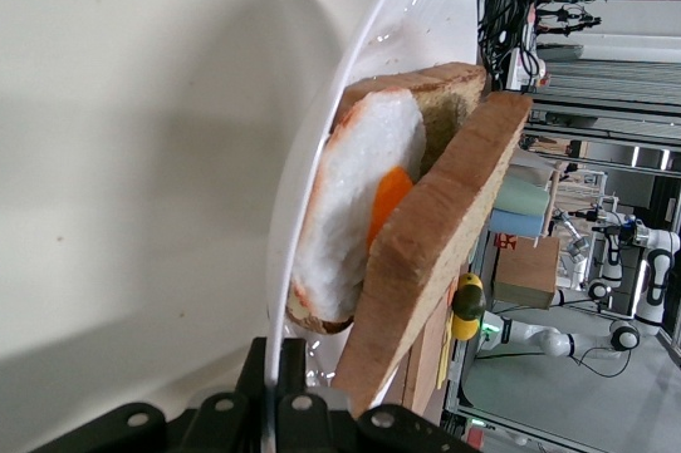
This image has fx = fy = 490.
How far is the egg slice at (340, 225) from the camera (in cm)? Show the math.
True size: about 9.1 cm
Endpoints: (296, 320), (404, 90)
Apparent size = sqrt((404 - 296)^2 + (320 - 90)^2) = 254 px
Depth = focal length * true size / apparent size = 490 * 9.1 / 254 = 17.6 cm
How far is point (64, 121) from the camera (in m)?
0.14
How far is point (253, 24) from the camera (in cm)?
21.8
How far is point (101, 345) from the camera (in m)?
0.17
